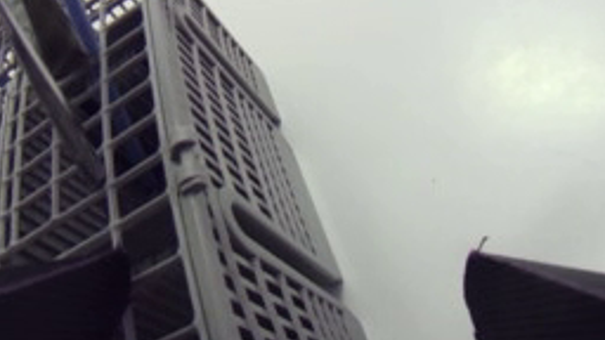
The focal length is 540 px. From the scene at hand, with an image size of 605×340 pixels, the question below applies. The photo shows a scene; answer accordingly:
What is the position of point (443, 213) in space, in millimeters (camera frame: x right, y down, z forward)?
(59, 19, 219)

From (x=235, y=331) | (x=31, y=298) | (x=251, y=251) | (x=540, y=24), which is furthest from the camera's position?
(x=540, y=24)

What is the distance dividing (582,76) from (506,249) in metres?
0.087

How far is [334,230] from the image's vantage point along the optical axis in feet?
0.784

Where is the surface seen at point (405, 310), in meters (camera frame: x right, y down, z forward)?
(0.041, 0.056, 0.206)

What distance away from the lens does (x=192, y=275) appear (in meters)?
0.110

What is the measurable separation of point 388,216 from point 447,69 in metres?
0.080

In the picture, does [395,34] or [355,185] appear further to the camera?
[395,34]

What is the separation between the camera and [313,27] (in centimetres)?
31.0

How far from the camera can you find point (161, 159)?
134 mm

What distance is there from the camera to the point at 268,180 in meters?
0.195

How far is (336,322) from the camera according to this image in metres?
0.185

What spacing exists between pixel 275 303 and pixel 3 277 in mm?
84

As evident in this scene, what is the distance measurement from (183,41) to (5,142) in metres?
0.074

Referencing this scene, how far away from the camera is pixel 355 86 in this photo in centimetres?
27.4

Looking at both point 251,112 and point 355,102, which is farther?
point 355,102

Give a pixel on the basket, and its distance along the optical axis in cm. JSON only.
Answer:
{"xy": [199, 216], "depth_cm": 12.1}

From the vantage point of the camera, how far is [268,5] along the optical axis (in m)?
0.340
